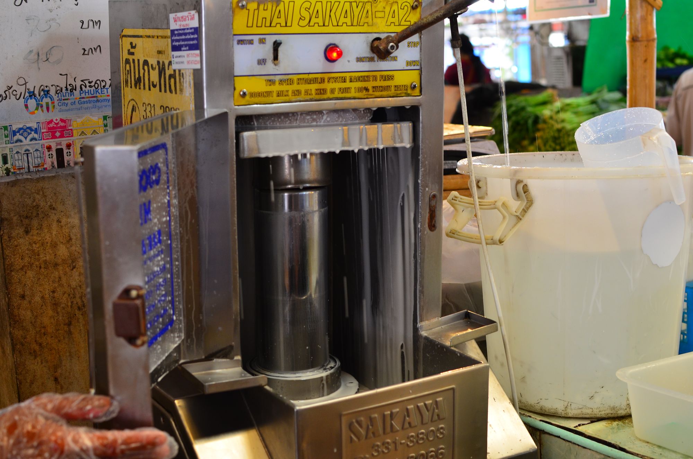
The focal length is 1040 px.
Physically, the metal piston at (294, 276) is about 34 cm in length.
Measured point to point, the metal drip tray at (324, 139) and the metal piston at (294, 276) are 20 cm apart.
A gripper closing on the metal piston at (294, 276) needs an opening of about 10 cm.
